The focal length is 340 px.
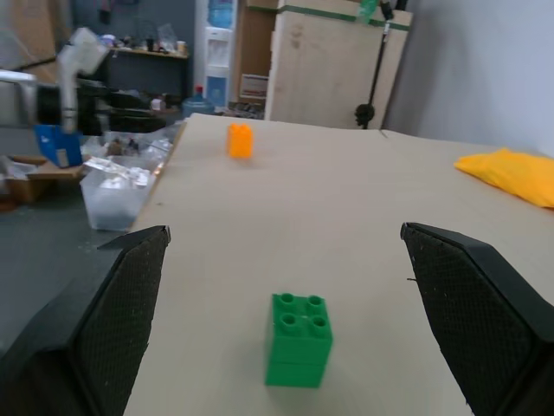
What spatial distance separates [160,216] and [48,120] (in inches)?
7.81

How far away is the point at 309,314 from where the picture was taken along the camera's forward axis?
18.8 cm

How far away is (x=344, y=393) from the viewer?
0.189 metres

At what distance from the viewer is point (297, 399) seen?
18.3 cm

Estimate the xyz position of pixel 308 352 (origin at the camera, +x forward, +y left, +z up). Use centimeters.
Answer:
(17.8, -1.9, -7.7)

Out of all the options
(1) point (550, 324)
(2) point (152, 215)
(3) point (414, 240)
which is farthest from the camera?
(2) point (152, 215)

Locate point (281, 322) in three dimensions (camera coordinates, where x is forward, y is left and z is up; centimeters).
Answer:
(17.5, -0.5, -6.0)

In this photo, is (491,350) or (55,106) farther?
(55,106)

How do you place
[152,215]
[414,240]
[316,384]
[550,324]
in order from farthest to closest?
[152,215] > [316,384] > [414,240] > [550,324]

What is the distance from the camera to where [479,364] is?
6.9cm

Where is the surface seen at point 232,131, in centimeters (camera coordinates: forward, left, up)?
(48.7, 5.7, 10.7)

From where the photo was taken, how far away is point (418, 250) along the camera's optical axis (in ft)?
0.315

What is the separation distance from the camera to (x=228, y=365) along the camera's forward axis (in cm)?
19.7

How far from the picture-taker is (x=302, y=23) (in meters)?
1.225

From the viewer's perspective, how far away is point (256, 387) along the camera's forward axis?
18.6cm

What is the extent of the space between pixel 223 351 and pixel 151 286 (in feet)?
0.442

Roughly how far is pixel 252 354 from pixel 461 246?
0.529 ft

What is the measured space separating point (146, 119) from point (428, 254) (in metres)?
0.446

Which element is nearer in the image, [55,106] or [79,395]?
[79,395]

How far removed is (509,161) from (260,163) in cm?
39.2

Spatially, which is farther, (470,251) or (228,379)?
(228,379)

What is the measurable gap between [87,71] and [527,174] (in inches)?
24.30

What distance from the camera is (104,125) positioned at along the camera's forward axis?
0.426 m
